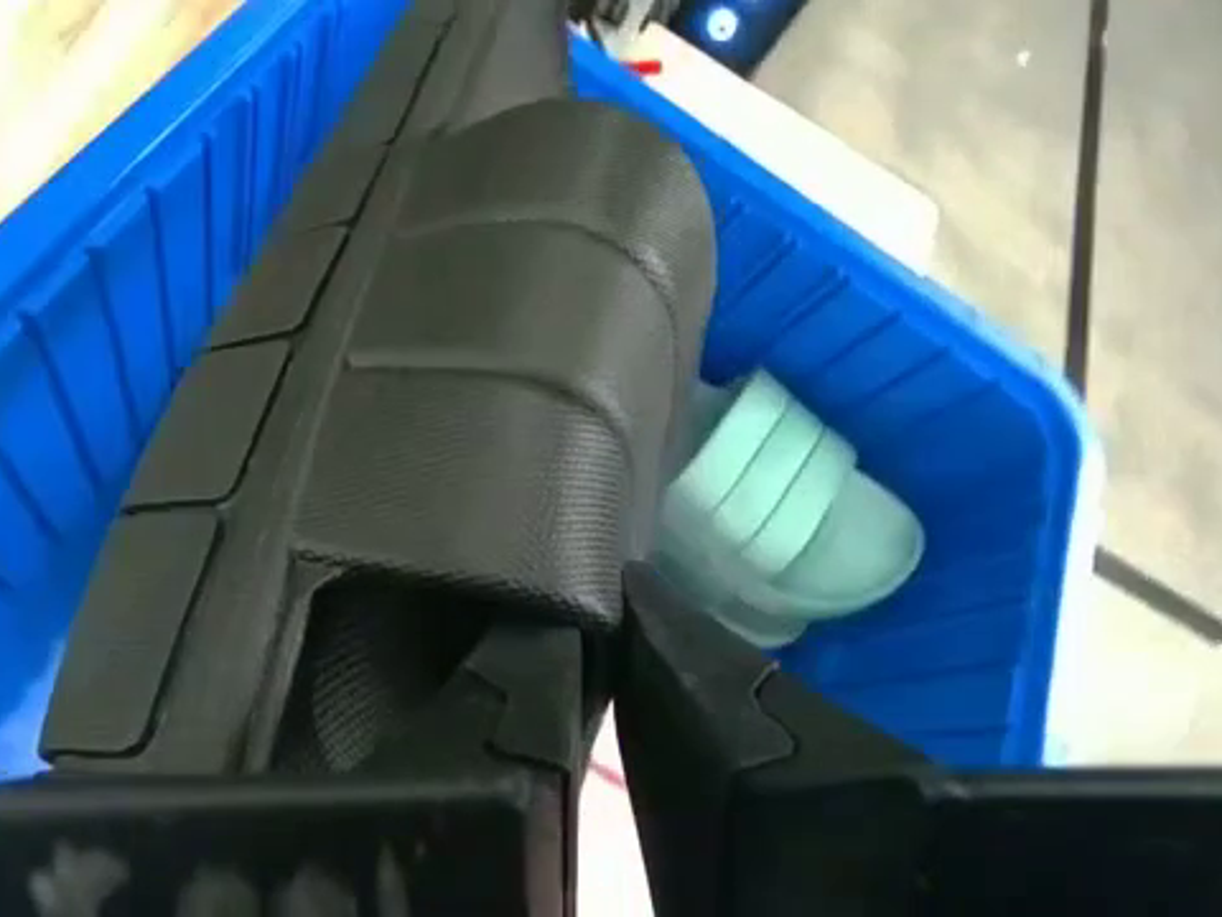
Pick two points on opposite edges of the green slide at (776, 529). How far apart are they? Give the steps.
True span ≈ 12.6 cm
Edges: (692, 456), (867, 608)
Span in pixels = √((867 - 692)² + (608 - 456)²) = 232 px
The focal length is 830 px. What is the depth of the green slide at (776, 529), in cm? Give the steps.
Distance from the camera = focal length × true span / span in pixels = 830 × 12.6 / 232 = 45.1 cm
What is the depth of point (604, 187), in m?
0.117
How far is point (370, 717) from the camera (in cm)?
9.4
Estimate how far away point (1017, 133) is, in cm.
243.4
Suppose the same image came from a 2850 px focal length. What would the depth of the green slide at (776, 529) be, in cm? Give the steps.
Distance from the camera = focal length × true span / span in pixels = 2850 × 12.6 / 232 = 154.8 cm
